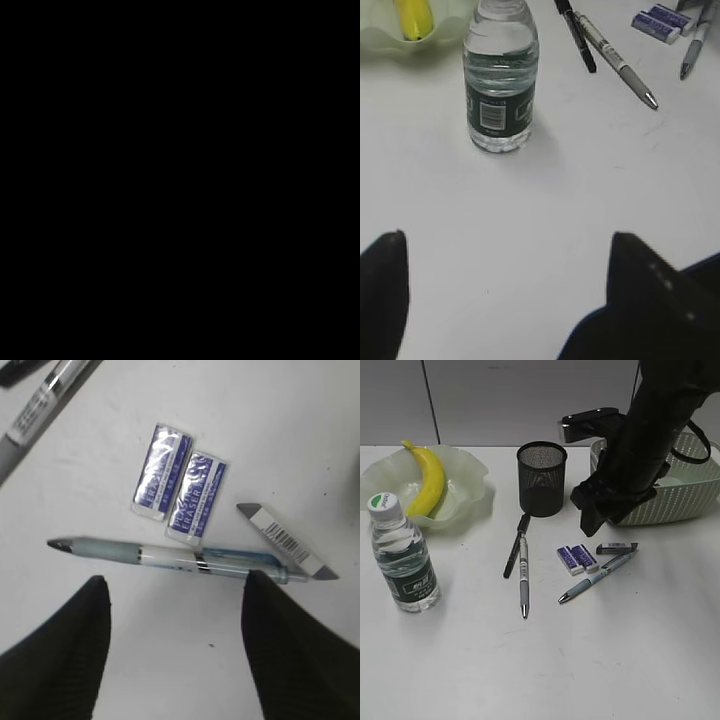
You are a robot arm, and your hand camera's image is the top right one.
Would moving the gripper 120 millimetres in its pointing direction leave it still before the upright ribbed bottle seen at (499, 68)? Yes.
